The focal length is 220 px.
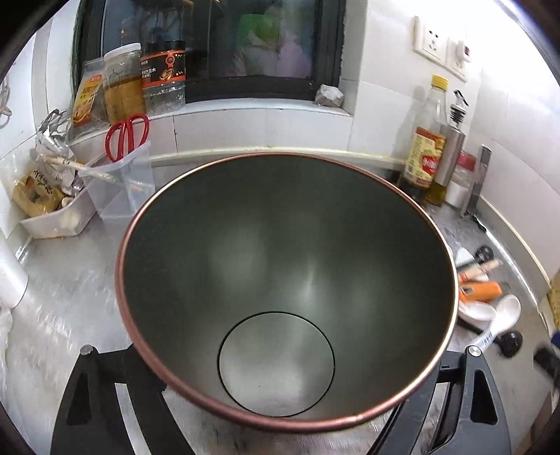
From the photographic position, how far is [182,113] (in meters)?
0.270

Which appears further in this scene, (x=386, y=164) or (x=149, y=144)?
(x=386, y=164)

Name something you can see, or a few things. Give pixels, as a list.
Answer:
- red cup (287, 245)
- white tray (52, 224)

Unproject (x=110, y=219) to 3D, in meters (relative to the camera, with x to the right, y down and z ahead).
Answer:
(-0.259, -0.028, 0.252)

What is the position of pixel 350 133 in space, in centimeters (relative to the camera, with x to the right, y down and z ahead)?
(12.4, -18.3, 32.9)

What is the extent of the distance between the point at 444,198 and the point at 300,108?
1.149 ft

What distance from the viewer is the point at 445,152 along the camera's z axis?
293 mm

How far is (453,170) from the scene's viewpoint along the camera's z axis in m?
0.313

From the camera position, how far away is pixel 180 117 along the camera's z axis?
0.271 m

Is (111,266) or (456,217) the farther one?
(456,217)

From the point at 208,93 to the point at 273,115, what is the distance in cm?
15.6

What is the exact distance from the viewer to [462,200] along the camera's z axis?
13.00 inches

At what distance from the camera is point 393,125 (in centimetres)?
31.7

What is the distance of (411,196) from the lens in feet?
1.117

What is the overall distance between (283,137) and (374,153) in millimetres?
177

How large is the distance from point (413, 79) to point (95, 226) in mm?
592

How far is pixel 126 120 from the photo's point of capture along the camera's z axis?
0.245 meters
